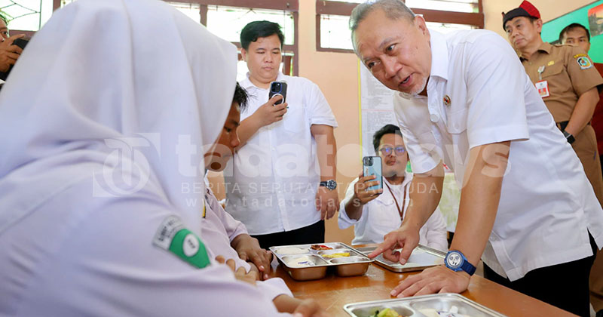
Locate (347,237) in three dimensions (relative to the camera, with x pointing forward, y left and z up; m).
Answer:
(3.66, -0.44, -0.77)

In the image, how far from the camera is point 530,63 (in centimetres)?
261

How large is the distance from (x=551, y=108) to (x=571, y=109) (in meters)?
0.11

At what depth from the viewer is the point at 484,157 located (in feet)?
3.45

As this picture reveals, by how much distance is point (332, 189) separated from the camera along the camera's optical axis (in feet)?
6.97

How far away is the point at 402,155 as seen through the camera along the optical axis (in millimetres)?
2541

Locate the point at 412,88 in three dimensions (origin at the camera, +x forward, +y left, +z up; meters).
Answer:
(1.31, -0.39, 0.24)

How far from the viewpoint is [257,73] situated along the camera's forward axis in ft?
7.30

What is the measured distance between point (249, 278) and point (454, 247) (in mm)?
592

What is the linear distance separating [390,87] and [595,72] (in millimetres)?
1807

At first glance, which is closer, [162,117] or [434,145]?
[162,117]

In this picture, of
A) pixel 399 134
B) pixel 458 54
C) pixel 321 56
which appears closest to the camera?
pixel 458 54

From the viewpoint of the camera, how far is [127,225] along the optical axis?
1.46 feet

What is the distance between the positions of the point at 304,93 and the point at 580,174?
1402mm

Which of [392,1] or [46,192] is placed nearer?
[46,192]

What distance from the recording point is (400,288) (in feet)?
3.13

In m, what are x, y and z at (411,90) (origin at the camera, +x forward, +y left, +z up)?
(1.32, -0.39, 0.24)

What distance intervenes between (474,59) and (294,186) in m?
1.20

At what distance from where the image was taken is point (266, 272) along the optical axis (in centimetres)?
119

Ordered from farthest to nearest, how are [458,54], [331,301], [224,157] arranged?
1. [224,157]
2. [458,54]
3. [331,301]

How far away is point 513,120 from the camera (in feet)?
3.38

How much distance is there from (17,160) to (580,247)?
4.75 feet

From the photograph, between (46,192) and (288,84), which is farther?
(288,84)
